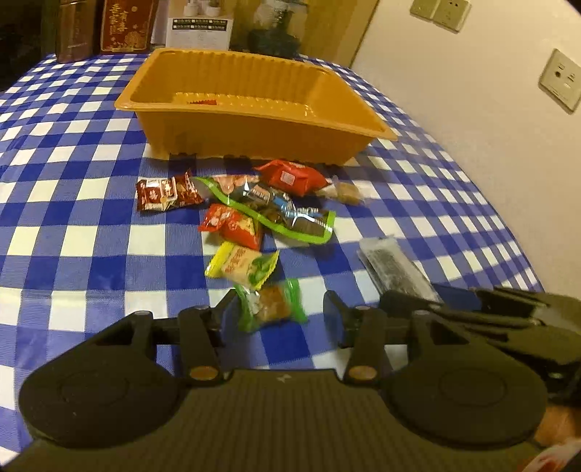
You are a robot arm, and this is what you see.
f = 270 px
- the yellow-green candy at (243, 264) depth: 0.172 metres.
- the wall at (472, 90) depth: 0.383 metres.
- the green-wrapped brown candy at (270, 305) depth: 0.157 metres.
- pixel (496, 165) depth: 0.368 metres.
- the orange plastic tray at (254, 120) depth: 0.215 metres.
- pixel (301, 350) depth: 0.154 metres.
